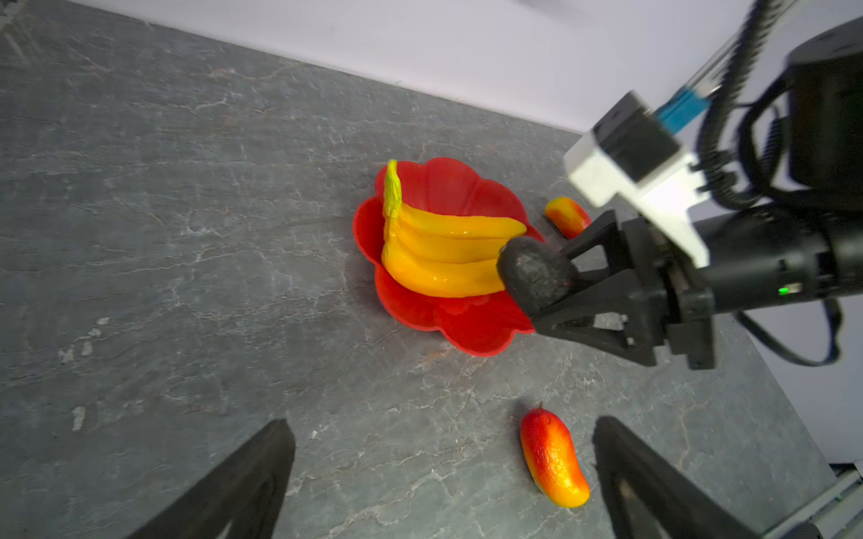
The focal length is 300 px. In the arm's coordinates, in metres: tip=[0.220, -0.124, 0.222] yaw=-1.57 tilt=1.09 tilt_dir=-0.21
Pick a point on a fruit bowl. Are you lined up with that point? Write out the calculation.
Fruit bowl: pixel (481, 322)
Going straight down, the gripper lands at: (340, 466)
Error right in the picture ≈ 0.131 m
Error up in the picture ≈ 0.130 m
Picture right, in the arm's axes = (cos(yaw), sin(yaw)) = (cos(-1.57), sin(-1.57)) = (0.001, -1.000)
Picture up, in the arm's axes = (-sin(yaw), cos(yaw)) = (1.000, 0.001)
Move = error right × picture right + error up × picture up = 0.131 × (0.001, -1.000) + 0.130 × (1.000, 0.001) = (0.130, -0.131) m
Goal = tip + move = (0.220, -0.124) + (0.130, -0.131) = (0.350, -0.255) m
Length of the move = √(0.130² + (-0.131)²) = 0.185 m
Lined up (within 0.02 m)? 0.185 ≥ 0.02, so no
